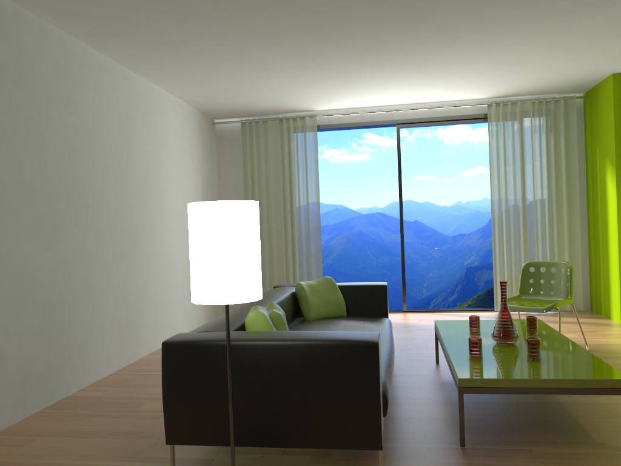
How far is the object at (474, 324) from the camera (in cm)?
379.3
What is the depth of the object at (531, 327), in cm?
368.1
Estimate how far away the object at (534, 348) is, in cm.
300.5
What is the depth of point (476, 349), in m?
3.05
